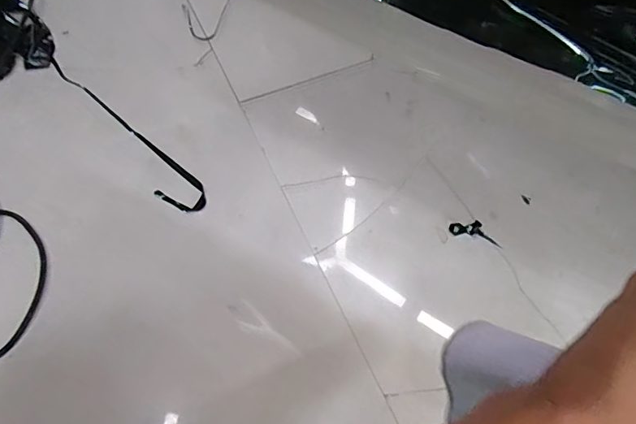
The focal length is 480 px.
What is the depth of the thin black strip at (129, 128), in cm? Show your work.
Edges: (51, 63), (205, 194)
Actual span ~ 29.1 cm
Span in the image = sqrt((205 - 51)**2 + (194 - 63)**2) = 202 px
Depth = focal length * actual span / span in the image = 480 * 29.1 / 202 = 69.1 cm
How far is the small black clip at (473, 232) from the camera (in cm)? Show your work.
Edges: (448, 231), (499, 244)
Actual span ~ 6.7 cm
Span in the image = sqrt((499 - 448)**2 + (244 - 231)**2) = 53 px
Depth = focal length * actual span / span in the image = 480 * 6.7 / 53 = 60.7 cm
